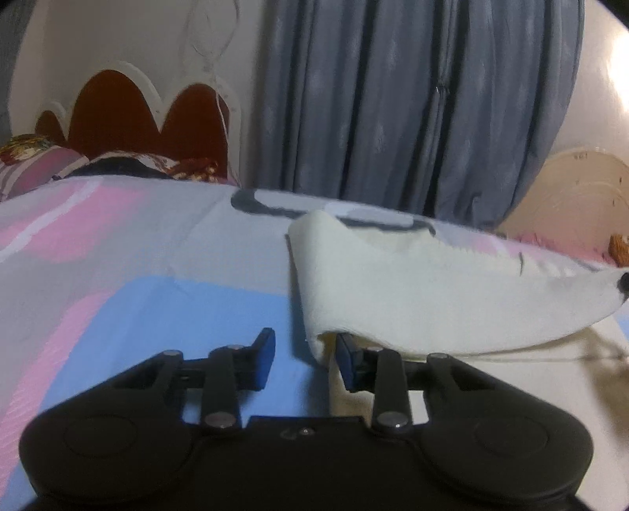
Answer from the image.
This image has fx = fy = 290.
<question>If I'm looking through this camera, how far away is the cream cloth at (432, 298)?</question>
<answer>The distance from the camera to the cream cloth at (432, 298) is 8.9 in.</answer>
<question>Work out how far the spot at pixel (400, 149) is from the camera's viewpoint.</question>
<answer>As far as I can tell, the spot at pixel (400, 149) is 42.7 in from the camera.</answer>
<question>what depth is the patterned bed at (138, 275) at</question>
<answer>The estimated depth of the patterned bed at (138, 275) from the camera is 8.1 in.</answer>
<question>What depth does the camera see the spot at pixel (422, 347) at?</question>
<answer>The spot at pixel (422, 347) appears at a camera distance of 6.9 in.</answer>
